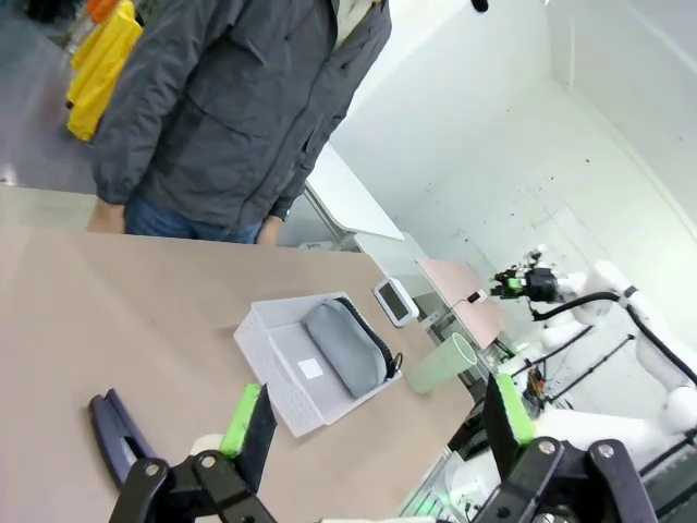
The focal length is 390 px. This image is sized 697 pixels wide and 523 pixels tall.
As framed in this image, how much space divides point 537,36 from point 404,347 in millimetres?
3159

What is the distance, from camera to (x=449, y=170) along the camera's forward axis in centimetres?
419.8

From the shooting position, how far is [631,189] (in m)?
3.15

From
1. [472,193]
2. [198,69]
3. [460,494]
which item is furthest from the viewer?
[472,193]

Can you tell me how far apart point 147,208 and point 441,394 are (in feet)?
2.80

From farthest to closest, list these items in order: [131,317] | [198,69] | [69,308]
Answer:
1. [198,69]
2. [131,317]
3. [69,308]

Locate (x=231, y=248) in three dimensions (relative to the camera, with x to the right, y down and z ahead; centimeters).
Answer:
(-26.0, -6.9, 78.2)

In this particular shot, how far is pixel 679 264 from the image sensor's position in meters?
2.90

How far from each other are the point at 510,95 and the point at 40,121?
4.08m

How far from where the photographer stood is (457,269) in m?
2.73

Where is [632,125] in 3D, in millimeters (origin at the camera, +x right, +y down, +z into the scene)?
(2510, -1426, 2776)

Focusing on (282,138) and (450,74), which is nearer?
(282,138)

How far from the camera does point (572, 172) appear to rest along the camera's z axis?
137.47 inches

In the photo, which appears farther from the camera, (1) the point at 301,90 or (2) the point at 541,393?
(2) the point at 541,393

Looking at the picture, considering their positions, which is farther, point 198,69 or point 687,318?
point 687,318

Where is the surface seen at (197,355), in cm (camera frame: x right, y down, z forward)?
(-23.3, 10.7, 53.6)

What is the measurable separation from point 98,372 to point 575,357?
394.8cm

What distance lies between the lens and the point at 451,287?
2308mm

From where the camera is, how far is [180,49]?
469 mm

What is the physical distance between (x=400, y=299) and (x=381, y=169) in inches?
99.12

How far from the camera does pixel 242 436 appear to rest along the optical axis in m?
0.11

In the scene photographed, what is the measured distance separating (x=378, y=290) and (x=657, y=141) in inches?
123.84

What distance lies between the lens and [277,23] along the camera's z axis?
52.4cm
